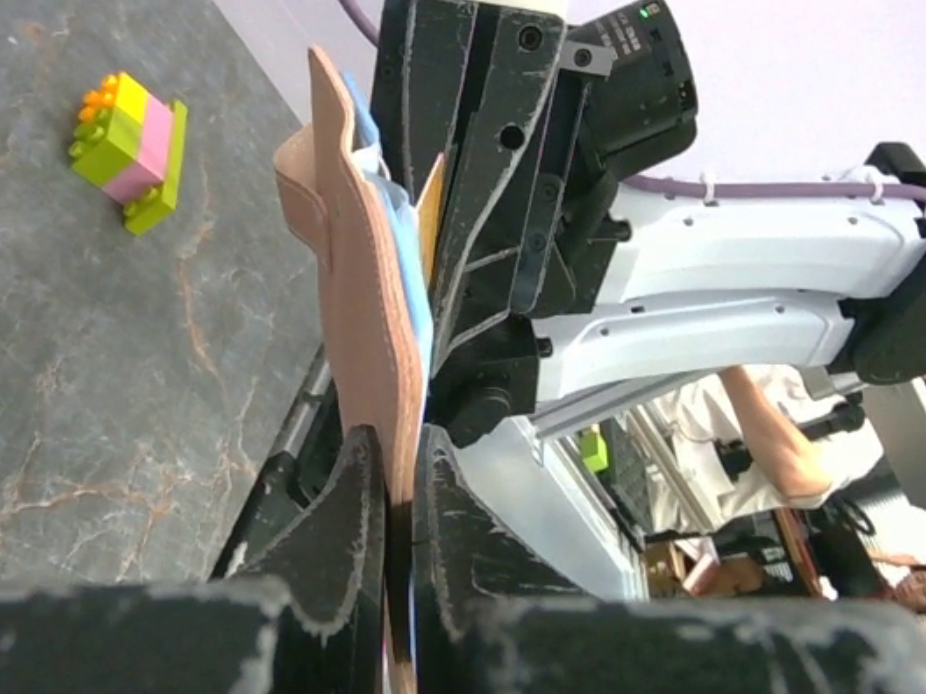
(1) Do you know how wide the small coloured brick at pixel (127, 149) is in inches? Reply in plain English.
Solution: Close to 1.6 inches.
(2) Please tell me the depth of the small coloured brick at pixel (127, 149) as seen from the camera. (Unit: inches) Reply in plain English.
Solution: Roughly 16.1 inches.
